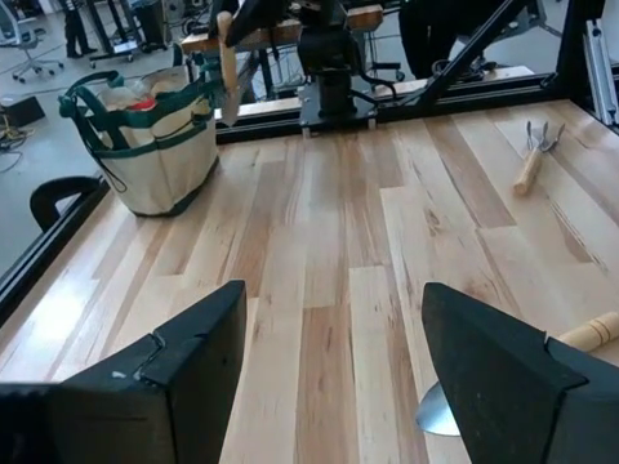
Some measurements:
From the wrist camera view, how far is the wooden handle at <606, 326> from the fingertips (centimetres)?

29.1 cm

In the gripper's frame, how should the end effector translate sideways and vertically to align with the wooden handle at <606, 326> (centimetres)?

right by 21.1 cm and down by 11.1 cm

